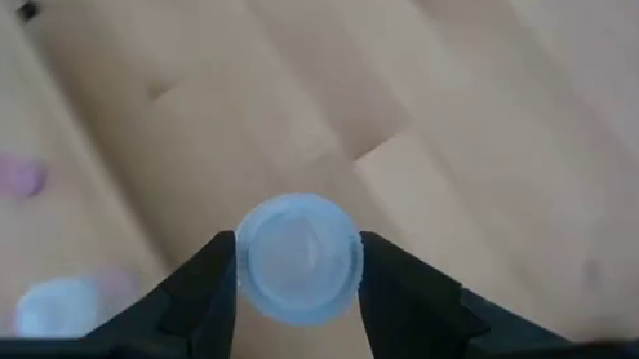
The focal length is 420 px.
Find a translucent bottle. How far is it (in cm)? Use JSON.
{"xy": [298, 235], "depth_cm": 10.7}
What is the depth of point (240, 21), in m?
0.298
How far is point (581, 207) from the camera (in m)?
0.253
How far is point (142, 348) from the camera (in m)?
0.041
